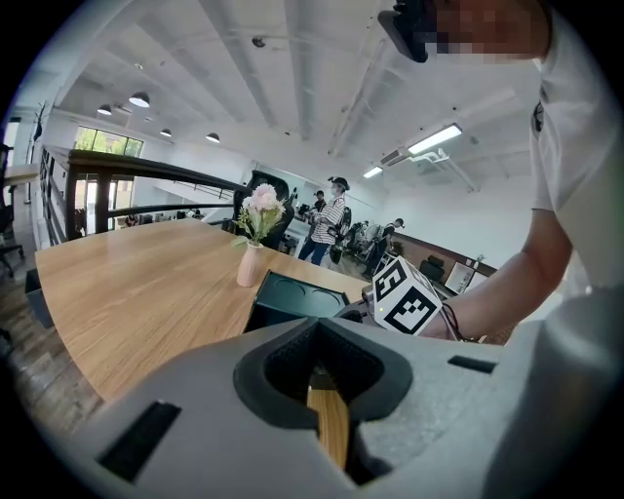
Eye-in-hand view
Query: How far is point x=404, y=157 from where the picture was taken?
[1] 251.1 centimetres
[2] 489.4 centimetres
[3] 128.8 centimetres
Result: [1] 251.1 centimetres
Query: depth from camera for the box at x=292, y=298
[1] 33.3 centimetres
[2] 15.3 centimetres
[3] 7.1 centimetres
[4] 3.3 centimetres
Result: [1] 33.3 centimetres
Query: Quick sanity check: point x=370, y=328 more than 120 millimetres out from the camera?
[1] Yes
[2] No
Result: [2] No
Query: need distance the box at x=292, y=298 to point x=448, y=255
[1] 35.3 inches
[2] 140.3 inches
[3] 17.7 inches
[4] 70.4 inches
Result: [2] 140.3 inches
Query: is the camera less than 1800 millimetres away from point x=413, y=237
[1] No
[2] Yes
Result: [1] No
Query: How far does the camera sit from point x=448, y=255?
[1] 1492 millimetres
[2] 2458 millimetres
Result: [2] 2458 millimetres
